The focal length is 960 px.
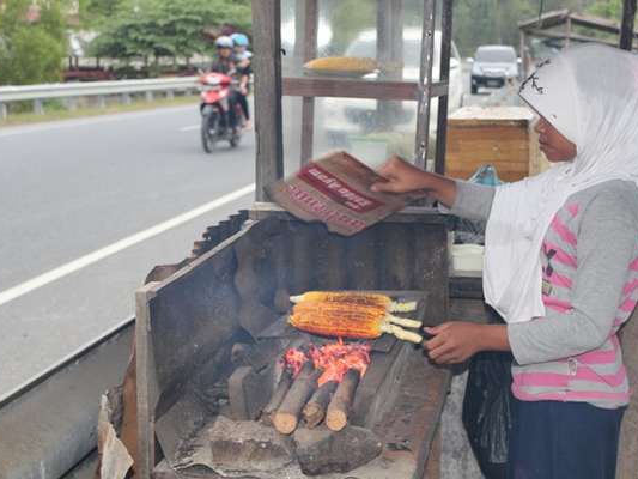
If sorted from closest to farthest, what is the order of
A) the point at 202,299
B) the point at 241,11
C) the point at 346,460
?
the point at 346,460 → the point at 202,299 → the point at 241,11

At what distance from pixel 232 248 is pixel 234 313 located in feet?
0.73

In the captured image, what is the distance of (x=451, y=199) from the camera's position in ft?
9.96

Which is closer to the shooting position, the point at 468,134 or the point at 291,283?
the point at 291,283

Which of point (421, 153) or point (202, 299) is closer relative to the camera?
point (202, 299)

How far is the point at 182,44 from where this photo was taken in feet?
131

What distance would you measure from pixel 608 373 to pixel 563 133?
0.67 meters

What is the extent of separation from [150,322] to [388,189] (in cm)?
92

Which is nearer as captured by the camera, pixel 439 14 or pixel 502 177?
pixel 439 14

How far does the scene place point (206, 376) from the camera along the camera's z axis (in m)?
2.85

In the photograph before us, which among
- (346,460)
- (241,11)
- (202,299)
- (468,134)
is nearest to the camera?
(346,460)

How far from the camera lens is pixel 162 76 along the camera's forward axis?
38.8 meters

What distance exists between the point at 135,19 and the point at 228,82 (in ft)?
88.6

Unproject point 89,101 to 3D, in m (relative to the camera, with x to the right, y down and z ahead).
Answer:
(-5.34, -3.21, 22.27)

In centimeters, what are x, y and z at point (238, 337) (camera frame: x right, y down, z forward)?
(-27, 33, 320)

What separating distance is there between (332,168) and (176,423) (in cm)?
95

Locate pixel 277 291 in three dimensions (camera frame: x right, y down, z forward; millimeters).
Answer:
(-157, 195, 3585)

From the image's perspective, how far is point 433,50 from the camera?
4.20m

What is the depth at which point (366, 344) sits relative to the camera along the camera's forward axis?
2986mm

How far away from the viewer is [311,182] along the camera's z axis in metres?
3.08

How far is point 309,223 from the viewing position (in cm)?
376

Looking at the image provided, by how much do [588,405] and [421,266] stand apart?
1.24 meters

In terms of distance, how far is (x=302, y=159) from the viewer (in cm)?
492
